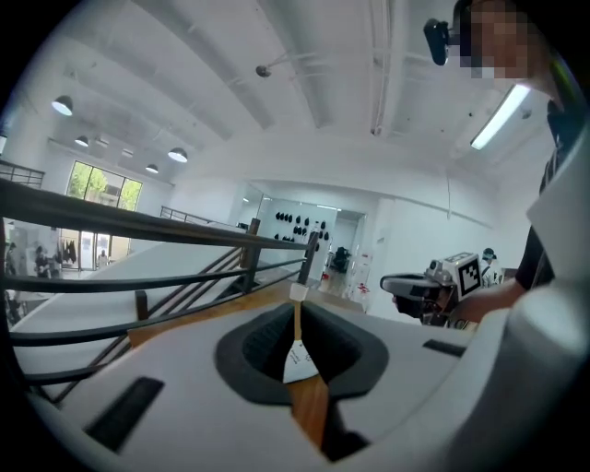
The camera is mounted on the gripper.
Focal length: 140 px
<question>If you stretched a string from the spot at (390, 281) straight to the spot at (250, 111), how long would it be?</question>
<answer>3.9 m</answer>
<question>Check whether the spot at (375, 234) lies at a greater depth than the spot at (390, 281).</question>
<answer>yes</answer>
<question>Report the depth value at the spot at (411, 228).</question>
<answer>1.9 m</answer>
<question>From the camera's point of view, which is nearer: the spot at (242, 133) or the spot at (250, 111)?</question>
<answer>the spot at (250, 111)</answer>
